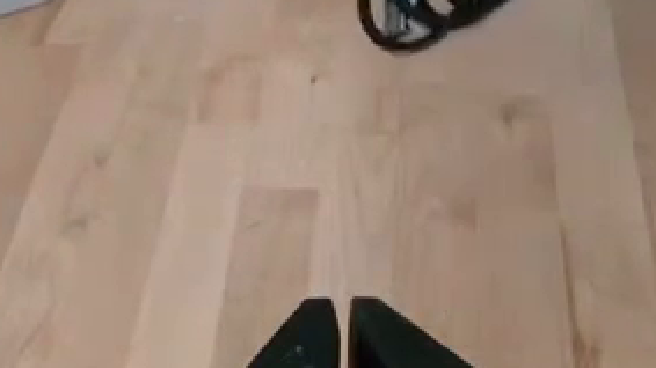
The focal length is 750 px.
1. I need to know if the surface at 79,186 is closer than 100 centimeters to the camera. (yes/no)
yes
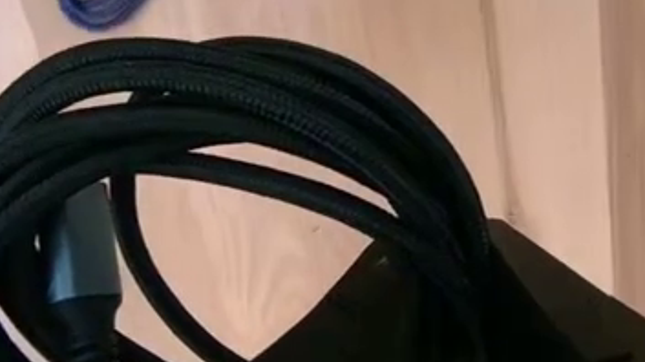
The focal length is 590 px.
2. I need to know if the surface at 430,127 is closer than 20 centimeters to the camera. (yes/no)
yes
